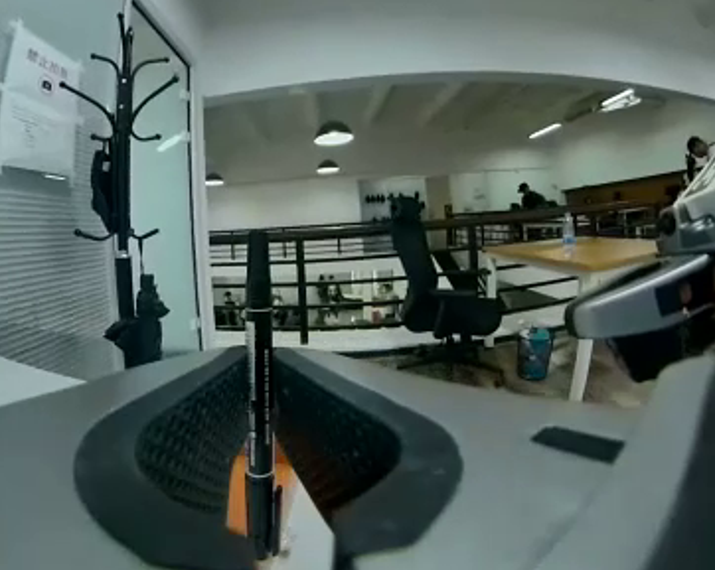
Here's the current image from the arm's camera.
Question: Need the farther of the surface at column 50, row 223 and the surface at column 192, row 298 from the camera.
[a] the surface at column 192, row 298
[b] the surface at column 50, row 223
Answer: [a]

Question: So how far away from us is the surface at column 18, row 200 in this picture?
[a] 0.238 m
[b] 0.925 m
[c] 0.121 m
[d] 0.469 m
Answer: [d]

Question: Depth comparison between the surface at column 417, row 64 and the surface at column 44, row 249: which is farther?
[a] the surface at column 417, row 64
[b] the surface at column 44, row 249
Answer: [a]

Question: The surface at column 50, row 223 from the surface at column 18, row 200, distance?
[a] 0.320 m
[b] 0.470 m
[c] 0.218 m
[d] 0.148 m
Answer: [d]

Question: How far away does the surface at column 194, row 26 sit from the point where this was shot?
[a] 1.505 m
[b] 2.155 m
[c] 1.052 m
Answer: [a]

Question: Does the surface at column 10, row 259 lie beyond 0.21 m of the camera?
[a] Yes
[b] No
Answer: [a]

